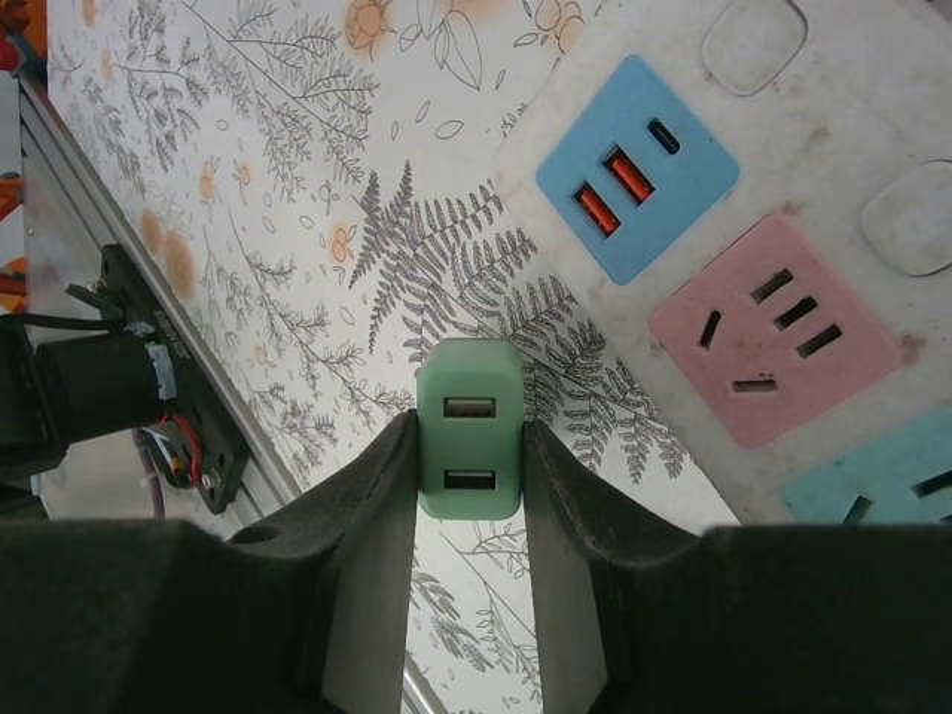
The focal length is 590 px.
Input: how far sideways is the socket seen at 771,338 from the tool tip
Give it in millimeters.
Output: right: 56 millimeters
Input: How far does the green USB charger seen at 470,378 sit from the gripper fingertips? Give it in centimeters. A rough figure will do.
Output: 2 centimeters
